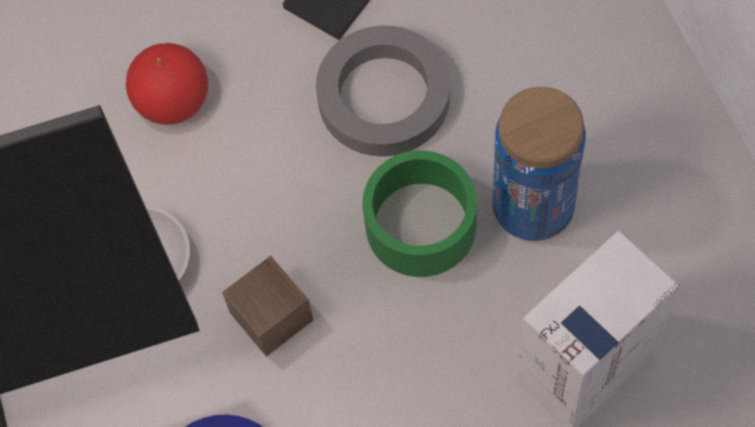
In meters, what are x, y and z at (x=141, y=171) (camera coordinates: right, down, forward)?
(-0.201, -0.036, 1.360)

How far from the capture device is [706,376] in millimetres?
1263

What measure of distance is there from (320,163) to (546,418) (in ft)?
0.948

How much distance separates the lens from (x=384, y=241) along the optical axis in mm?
1271

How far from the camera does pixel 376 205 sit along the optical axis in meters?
1.317

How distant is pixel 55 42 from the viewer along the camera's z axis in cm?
141.5

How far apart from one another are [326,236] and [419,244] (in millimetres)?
78

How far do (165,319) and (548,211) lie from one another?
0.317 m

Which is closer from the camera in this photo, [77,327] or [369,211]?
[77,327]

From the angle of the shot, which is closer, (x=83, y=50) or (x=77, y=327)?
(x=77, y=327)

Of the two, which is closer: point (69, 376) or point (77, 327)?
point (77, 327)

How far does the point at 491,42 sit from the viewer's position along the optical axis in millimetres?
1394

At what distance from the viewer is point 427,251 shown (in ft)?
4.153

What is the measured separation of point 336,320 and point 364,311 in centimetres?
2.4

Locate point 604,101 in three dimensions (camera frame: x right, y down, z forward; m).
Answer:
(0.194, -0.095, 1.365)

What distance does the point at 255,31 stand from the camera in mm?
1409

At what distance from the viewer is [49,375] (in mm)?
1171

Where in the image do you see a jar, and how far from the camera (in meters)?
(537, 163), 1.181 meters
